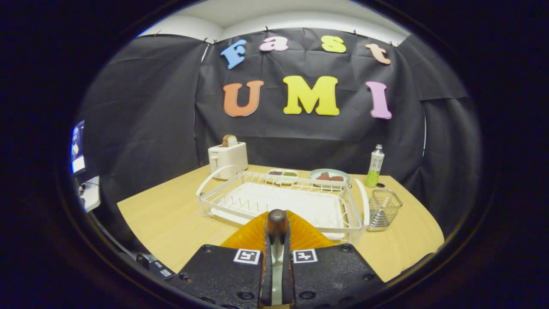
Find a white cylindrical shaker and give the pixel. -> no white cylindrical shaker in view
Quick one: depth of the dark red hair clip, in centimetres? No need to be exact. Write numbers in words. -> not found
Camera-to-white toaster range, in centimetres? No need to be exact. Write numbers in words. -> fifty-six centimetres
